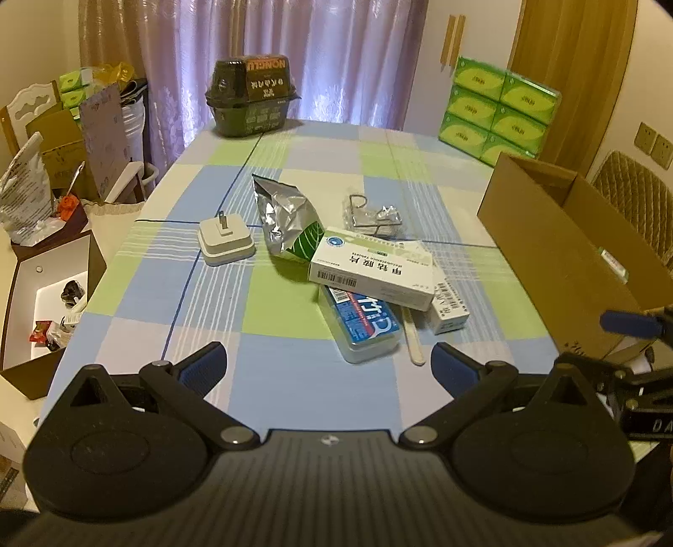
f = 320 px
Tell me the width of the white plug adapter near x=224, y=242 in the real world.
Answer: 2.5 inches
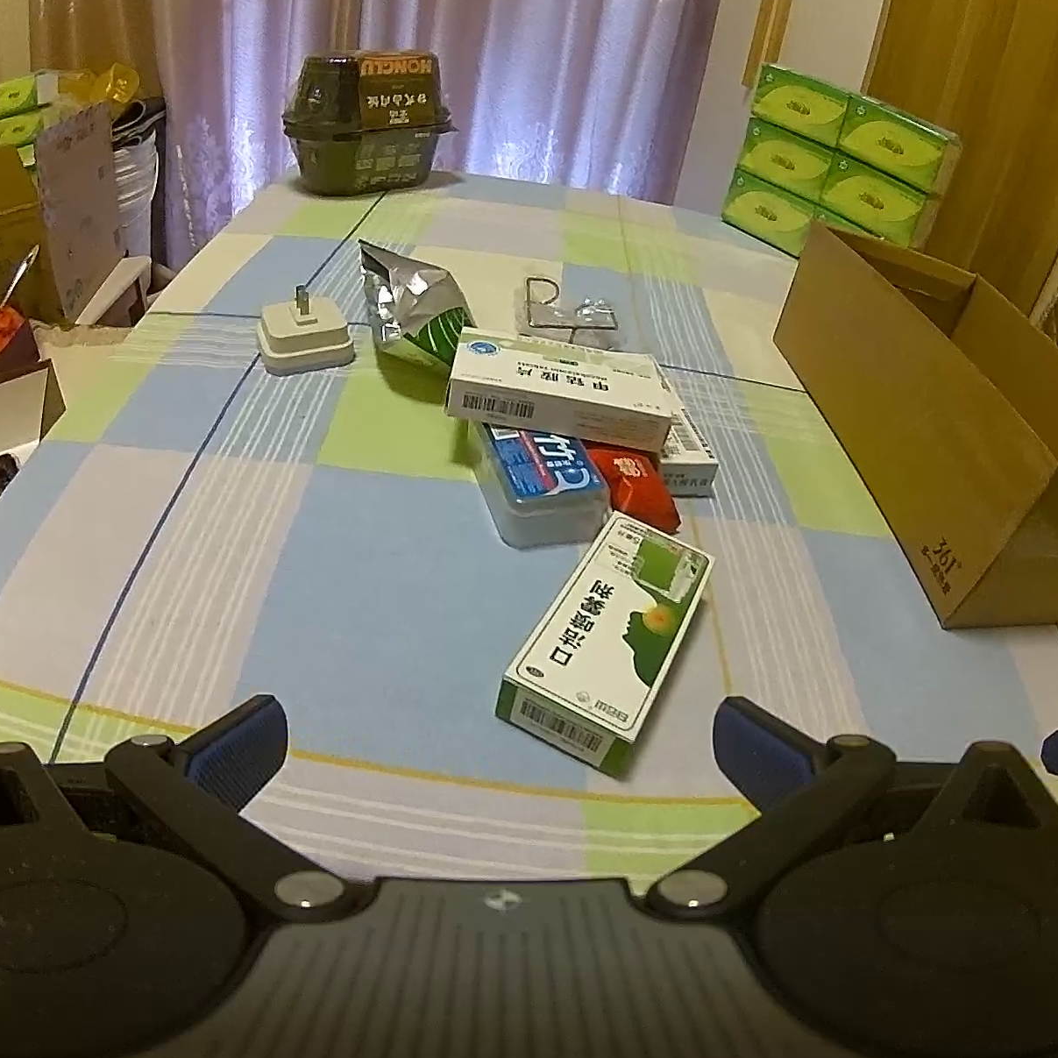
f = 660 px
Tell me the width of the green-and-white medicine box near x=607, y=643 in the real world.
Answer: 2.2 inches
